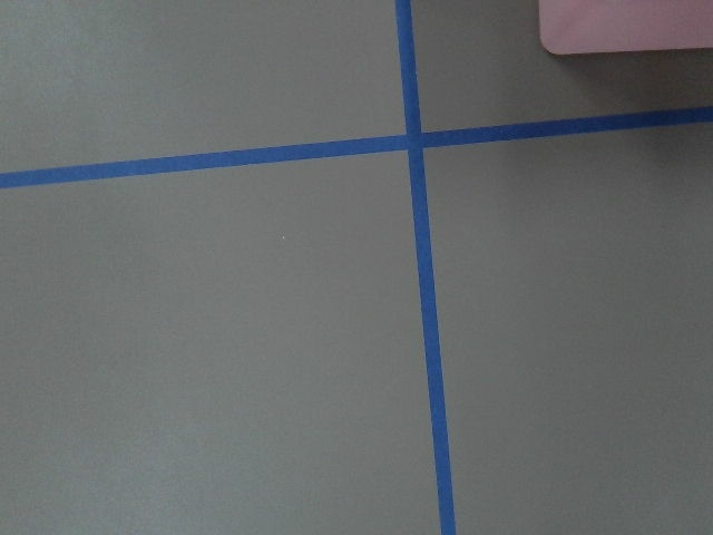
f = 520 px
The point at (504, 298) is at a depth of 13.4 in.
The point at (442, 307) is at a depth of 13.4 in.
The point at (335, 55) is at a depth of 13.1 in.
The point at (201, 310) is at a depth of 13.6 in.
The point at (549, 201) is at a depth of 13.2 in.
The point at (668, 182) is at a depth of 13.1 in.
